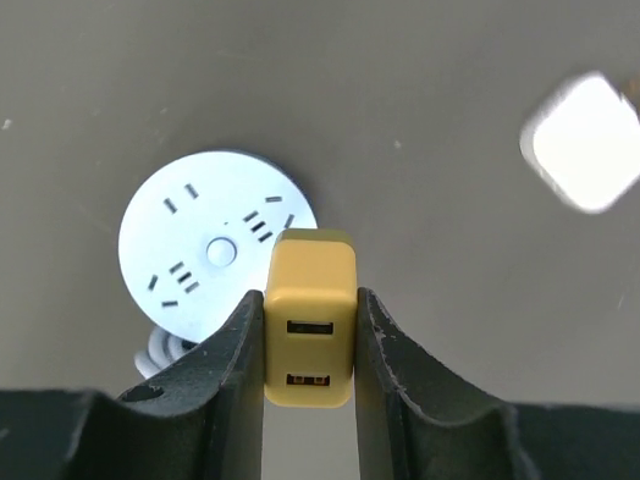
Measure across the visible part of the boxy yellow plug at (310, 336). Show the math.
Real size ≈ 5.5 cm
Opposite edges: (310, 230), (310, 407)
Apparent size = 407 - 230 = 177 px
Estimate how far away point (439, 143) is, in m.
0.270
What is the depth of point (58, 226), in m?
0.261
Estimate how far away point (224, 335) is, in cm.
10.5
